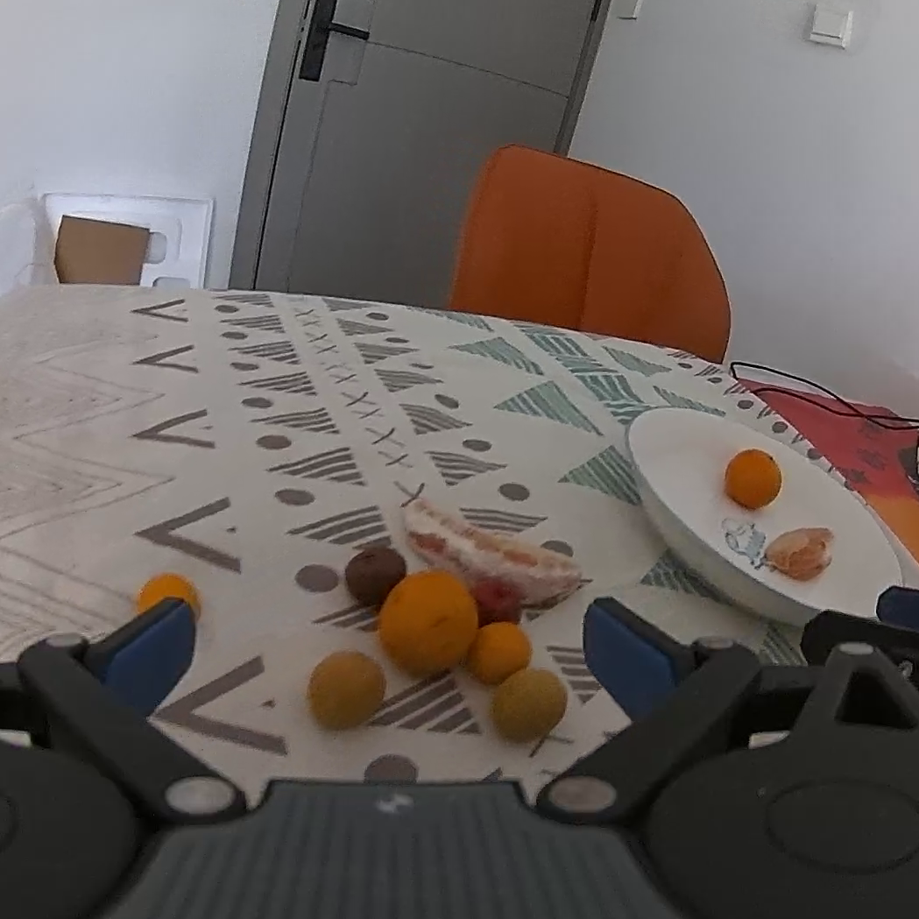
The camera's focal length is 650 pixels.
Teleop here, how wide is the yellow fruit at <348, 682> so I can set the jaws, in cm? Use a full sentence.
The yellow fruit at <348, 682> measures 2.5 cm across.

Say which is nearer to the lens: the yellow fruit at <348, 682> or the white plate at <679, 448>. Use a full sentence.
Comparing how far the yellow fruit at <348, 682> and the white plate at <679, 448> are from the camera, the nearer is the yellow fruit.

